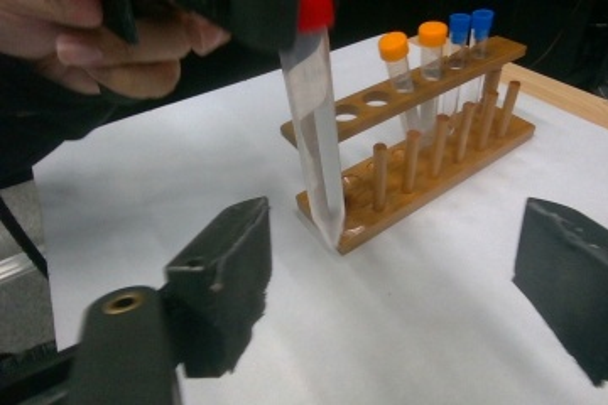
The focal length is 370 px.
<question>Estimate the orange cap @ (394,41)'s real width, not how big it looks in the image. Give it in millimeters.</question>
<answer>About 20 mm</answer>
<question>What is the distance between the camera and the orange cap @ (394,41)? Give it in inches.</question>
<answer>About 10.0 in</answer>
